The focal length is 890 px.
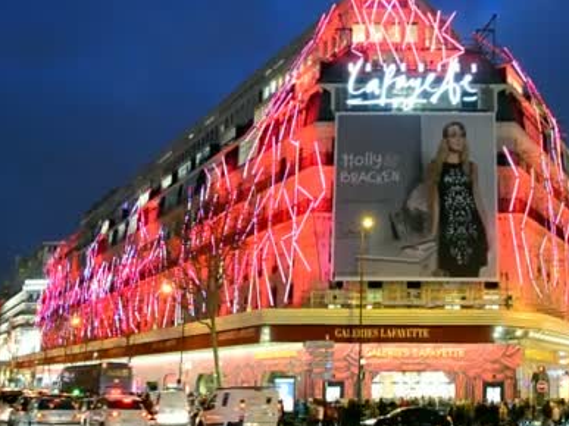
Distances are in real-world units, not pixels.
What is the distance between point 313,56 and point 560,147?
20.0 m

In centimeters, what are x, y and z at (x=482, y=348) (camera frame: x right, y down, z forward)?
(1056, 724, 4706)

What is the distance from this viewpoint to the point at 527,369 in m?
48.7

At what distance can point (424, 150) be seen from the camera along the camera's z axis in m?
50.7

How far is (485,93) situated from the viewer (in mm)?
52029

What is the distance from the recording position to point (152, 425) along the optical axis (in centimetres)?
3736

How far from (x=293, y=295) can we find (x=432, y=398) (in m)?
10.2

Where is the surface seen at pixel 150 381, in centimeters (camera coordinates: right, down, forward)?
(-1037, 1307, 6989)

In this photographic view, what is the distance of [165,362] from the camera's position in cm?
6830

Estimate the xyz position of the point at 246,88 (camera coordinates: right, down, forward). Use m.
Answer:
(-3.15, -10.25, 73.61)

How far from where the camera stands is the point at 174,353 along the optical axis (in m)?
61.9

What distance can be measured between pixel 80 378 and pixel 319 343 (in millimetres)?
21559

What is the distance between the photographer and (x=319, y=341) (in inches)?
1762

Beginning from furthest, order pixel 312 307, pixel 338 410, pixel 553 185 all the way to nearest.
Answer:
pixel 553 185, pixel 312 307, pixel 338 410

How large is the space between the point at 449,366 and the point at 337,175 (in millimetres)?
12325

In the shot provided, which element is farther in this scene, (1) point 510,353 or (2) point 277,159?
(2) point 277,159

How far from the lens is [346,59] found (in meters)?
54.2

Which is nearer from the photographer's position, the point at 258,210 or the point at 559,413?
the point at 559,413

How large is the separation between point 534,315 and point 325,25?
2492cm

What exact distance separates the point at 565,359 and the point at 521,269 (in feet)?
27.1

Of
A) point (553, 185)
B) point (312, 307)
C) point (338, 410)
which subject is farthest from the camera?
point (553, 185)

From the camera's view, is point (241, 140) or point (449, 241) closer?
point (449, 241)

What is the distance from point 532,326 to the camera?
151ft
